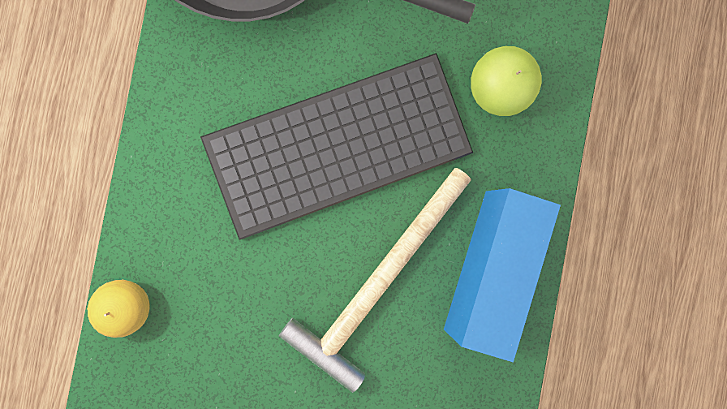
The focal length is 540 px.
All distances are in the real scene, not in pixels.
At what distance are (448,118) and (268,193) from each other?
233 millimetres

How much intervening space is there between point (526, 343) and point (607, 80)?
910 mm

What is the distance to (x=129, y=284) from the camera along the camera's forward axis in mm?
599

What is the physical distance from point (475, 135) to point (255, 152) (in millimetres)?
270

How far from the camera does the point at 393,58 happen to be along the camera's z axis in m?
0.662

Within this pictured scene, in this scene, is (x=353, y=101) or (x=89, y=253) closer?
(x=353, y=101)

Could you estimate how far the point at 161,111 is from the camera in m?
0.640

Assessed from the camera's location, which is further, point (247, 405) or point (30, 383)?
point (30, 383)

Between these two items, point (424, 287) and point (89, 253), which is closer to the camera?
point (424, 287)

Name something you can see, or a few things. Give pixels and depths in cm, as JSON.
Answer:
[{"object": "block", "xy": [501, 272], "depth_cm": 58.3}, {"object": "keyboard", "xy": [336, 145], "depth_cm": 64.1}, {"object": "hammer", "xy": [372, 290], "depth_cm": 63.1}]

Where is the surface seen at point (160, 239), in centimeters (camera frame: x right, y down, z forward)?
(-24.1, 4.2, 63.8)

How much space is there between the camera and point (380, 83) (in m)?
0.643

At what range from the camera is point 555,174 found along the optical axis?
67.7cm

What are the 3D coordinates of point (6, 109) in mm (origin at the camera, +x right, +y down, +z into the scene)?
(-812, -217, 1220)

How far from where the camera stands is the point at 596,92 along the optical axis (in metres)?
1.330

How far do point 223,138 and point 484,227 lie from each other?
32.3 cm

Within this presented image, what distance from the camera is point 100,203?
1234 millimetres

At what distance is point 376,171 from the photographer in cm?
64.5
